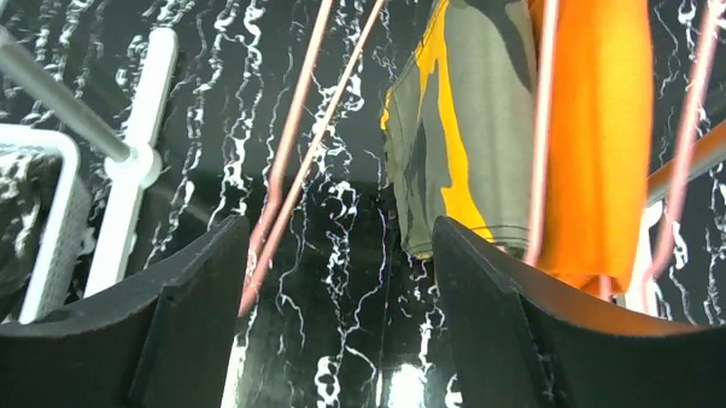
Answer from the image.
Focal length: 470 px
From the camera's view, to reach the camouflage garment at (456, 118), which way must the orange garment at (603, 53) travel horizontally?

Left

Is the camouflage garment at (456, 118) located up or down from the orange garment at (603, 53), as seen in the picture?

Down

